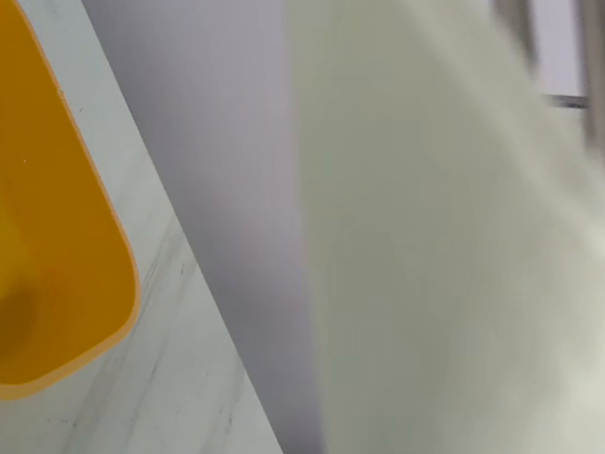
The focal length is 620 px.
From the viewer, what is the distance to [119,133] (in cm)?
64.8

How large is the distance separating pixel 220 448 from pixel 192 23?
40.9cm

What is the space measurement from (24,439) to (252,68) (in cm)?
40.7

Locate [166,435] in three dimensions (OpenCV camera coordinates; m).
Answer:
(-0.096, 0.147, 0.543)

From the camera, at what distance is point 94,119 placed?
2.031ft

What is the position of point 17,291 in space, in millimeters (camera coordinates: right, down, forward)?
(-171, 35, 461)

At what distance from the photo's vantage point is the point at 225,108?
727 mm

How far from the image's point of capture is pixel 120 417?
50.8 centimetres

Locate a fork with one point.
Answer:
(592,0)

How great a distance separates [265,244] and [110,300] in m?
0.302

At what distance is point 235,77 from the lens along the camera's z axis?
71.8 cm

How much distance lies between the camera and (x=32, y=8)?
0.597 m

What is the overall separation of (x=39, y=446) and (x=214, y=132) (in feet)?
1.224

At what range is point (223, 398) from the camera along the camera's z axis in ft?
2.086

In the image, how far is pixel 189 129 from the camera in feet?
2.434
